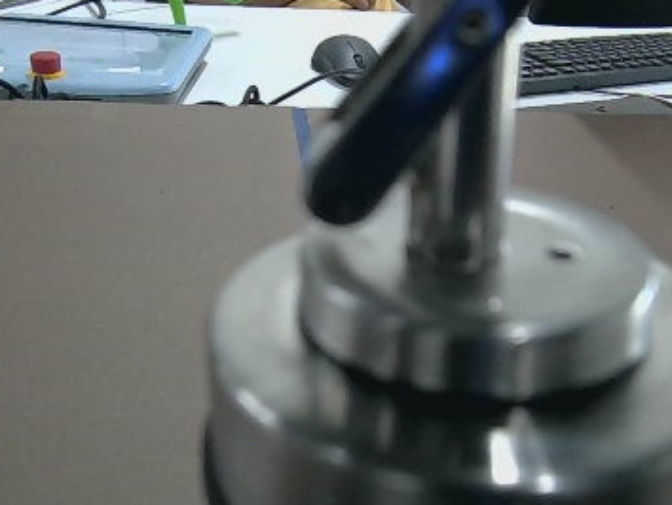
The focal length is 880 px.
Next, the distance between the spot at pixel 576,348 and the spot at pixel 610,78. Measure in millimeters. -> Approx. 949 millimetres
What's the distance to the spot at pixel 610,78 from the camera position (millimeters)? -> Approx. 1040 millimetres
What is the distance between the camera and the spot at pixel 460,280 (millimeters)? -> Approx. 171 millimetres
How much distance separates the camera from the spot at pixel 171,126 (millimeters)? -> Approx. 575 millimetres
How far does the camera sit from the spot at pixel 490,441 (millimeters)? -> Approx. 154 millimetres
